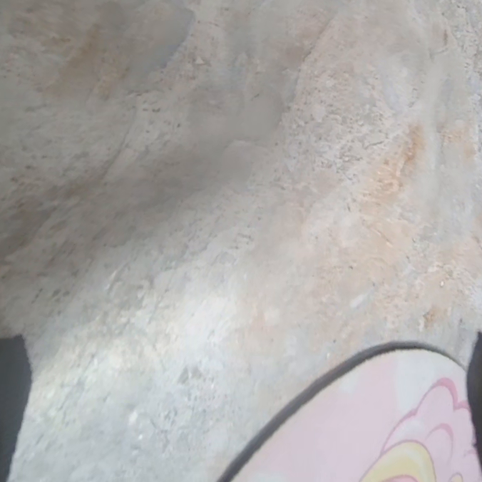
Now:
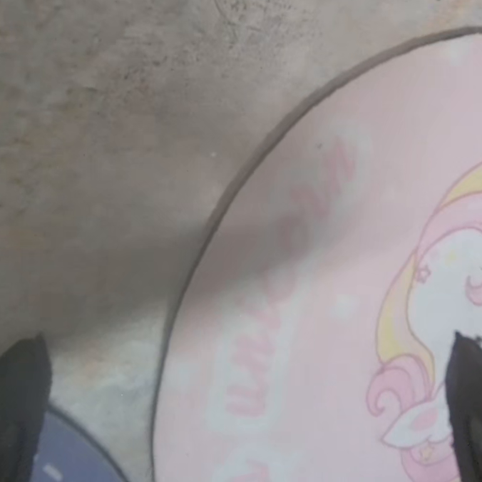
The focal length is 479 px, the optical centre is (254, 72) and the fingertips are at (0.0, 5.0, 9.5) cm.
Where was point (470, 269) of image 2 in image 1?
out of view
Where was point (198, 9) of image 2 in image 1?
[136, 431]
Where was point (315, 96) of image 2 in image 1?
[236, 462]
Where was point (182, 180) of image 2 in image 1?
out of view
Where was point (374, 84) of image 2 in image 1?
[286, 435]
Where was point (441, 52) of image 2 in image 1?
[338, 387]
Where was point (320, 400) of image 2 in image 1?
out of view
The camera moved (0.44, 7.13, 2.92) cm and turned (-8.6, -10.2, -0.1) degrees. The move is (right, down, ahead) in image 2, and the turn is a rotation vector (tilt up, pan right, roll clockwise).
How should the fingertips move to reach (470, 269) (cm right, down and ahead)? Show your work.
Match in image 1: out of view, so can't triangulate
Depth by eye ~ 14.3 cm
Right of the camera ~ 6.5 cm
Down from the camera ~ 5.5 cm
From the fingertips = (right, down, depth) - fingertips = (6.5, 5.5, 14.3) - (0.0, 5.0, 9.5) = (6.5, 0.5, 4.8) cm
Between the fingers? no
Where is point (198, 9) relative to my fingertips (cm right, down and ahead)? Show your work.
Match in image 1: (136, 431)
Lens distortion: small, but non-square pixels can throw off triangulation
Depth by eye ~ 9.4 cm
Right of the camera = (x - centre x) * depth / focal length = (198 - 254) * 9.4 / 479 = -1.1 cm
Down from the camera = (y - centre y) * depth / focal length = (9 - 72) * 9.4 / 479 = -1.2 cm
From the fingertips = (right, down, depth) - fingertips = (-1.1, -1.2, 9.4) - (0.0, 5.0, 9.5) = (-1.1, -6.2, -0.1) cm
Between the fingers? no
